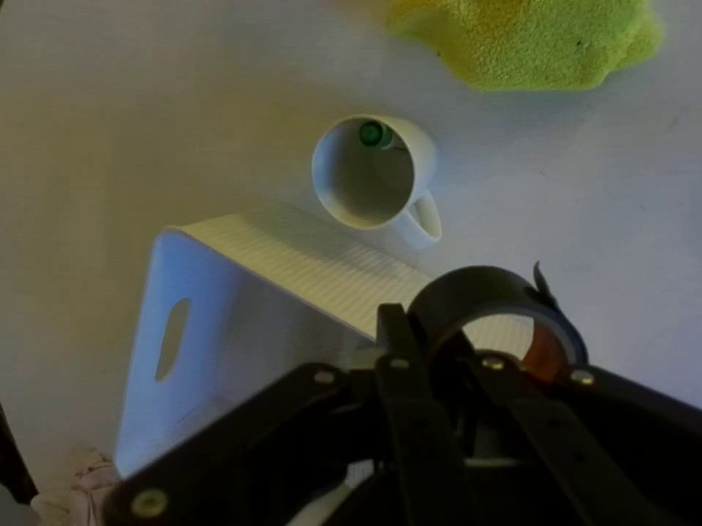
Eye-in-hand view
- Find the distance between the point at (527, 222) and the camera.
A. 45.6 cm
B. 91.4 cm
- A
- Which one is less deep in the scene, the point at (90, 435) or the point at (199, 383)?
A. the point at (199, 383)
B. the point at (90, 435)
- A
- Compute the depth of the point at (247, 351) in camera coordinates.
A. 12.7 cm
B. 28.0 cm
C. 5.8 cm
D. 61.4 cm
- D
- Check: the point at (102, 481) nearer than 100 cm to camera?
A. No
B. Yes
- B
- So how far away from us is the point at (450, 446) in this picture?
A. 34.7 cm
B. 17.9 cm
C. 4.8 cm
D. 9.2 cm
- D
